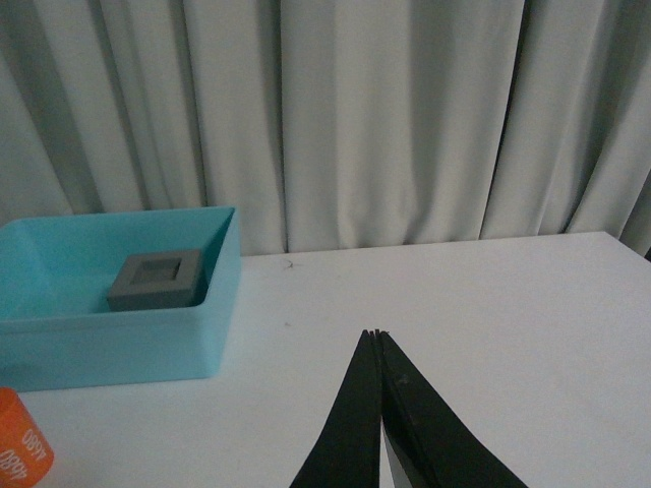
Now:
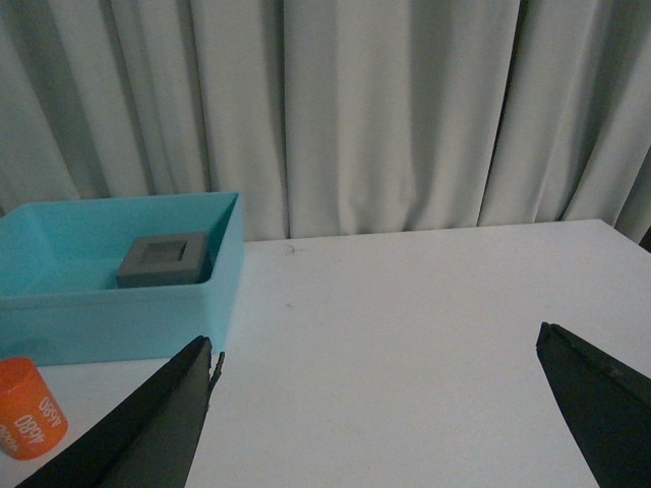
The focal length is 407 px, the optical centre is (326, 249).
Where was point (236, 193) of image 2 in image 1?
[232, 208]
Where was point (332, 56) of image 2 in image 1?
[330, 68]
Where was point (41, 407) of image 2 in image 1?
[24, 440]
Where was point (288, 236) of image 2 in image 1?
[286, 250]
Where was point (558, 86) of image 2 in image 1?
[562, 98]
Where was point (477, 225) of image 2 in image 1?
[480, 238]
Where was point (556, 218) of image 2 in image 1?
[560, 230]
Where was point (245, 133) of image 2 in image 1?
[242, 146]
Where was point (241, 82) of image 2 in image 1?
[237, 95]
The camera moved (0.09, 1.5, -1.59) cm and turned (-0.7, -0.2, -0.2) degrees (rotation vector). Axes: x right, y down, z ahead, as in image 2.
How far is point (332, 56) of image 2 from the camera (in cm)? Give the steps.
Match in image 1: (330, 68)
Lens distortion: small
Without the rotation = (330, 68) rotated by (0.7, 0.2, 0.2) degrees = (332, 62)
Disparity in y = 62 - 56 = 6 px, too small to triangulate
Depth by eye ≈ 51.2 cm
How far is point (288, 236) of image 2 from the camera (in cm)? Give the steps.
Match in image 1: (286, 250)
Lens distortion: small
Without the rotation = (286, 250) rotated by (0.7, 0.2, 0.2) degrees = (287, 245)
Disparity in y = 245 - 236 = 9 px, too small to triangulate
Depth by eye ≈ 68.6 cm
